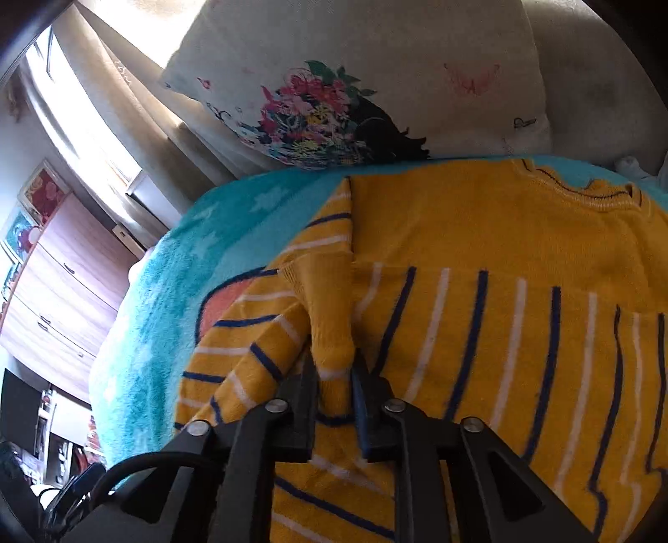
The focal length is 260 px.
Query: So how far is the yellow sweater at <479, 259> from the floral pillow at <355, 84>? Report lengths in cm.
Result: 14.3 cm
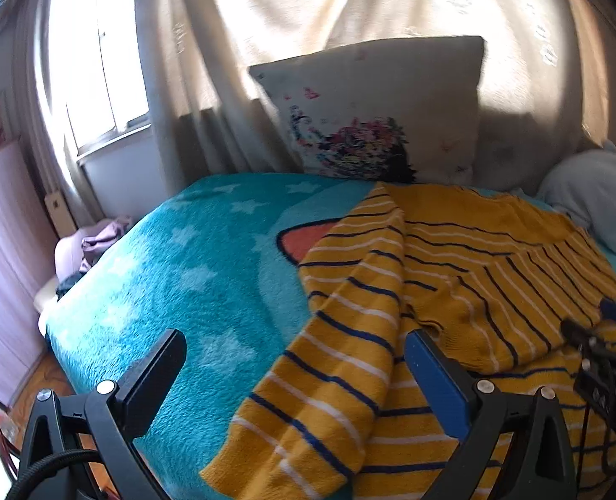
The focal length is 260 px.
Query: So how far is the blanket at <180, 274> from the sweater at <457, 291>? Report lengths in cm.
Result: 31.0 cm
